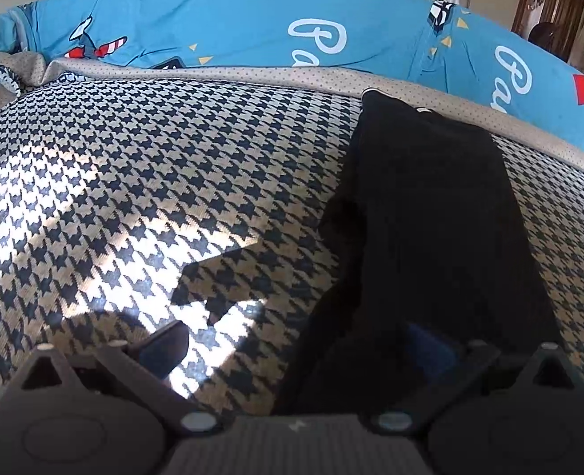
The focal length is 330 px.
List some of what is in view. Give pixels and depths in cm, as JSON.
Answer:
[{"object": "blue printed quilt", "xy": [244, 28], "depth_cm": 40.9}, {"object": "houndstooth bed cover", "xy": [120, 187], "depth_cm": 25.8}, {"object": "black garment", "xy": [427, 215], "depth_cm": 26.2}]

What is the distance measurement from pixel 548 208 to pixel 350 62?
0.332 meters

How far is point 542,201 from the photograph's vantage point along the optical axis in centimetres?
32.3

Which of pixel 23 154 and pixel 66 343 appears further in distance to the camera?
pixel 23 154

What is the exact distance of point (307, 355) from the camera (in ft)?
0.555

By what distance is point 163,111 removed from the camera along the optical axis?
35.3cm

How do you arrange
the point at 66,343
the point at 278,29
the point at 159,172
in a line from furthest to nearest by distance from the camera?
the point at 278,29
the point at 159,172
the point at 66,343

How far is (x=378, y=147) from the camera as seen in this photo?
0.954ft

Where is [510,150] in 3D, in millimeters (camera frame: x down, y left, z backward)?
(-129, -318, -397)

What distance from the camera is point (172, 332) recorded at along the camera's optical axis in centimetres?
13.1

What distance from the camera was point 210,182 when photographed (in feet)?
0.909

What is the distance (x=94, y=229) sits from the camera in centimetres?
22.0

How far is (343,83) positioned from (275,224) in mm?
287

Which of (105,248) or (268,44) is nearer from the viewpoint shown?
(105,248)

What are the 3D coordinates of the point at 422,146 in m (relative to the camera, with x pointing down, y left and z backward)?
(-0.095, -0.136, -0.317)

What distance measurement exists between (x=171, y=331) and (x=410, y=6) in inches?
20.27

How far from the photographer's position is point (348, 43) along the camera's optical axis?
0.412 meters

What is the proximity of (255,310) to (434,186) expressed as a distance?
20.4cm
